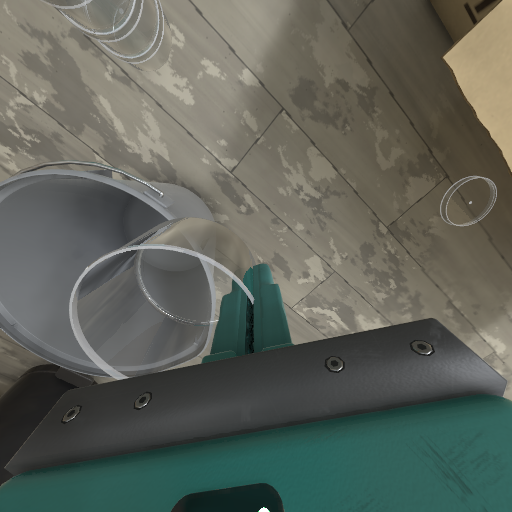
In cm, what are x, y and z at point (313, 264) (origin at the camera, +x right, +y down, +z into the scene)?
(14.1, 2.1, 54.3)

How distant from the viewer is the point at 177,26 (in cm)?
36.5

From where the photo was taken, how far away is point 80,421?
57 mm

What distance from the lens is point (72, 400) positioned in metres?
0.06

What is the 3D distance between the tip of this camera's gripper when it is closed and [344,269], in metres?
0.46

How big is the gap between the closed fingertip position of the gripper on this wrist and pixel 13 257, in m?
0.34

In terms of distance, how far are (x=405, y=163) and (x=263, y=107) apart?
1.014 ft

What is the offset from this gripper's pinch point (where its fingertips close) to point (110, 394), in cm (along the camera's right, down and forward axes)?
(-4.0, 2.4, -8.9)

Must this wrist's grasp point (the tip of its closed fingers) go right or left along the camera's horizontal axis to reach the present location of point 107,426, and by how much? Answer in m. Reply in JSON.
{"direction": "left", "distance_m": 0.035}

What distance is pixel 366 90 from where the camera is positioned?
15.92 inches

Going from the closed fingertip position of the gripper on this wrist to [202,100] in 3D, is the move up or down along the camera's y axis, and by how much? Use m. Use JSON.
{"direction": "up", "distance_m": 0.301}

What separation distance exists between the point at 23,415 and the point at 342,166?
0.94m

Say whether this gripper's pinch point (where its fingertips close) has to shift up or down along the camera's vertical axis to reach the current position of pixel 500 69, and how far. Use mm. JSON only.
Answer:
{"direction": "up", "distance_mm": 140}

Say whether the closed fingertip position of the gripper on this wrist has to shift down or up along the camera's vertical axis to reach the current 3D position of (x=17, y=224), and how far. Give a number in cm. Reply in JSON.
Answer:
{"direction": "up", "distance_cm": 5.4}

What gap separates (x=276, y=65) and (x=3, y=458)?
0.96 metres

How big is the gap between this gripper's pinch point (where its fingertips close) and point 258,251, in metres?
0.38

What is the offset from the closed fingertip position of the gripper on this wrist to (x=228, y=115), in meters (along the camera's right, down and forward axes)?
(-0.050, -0.280, 0.264)

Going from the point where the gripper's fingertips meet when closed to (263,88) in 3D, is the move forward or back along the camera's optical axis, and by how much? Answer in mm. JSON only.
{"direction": "forward", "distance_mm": 248}

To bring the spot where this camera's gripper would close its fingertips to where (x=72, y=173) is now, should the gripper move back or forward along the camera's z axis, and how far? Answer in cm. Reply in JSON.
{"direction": "forward", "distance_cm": 5.5}

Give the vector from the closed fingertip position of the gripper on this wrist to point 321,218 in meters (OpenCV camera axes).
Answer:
(0.149, -0.100, 0.346)
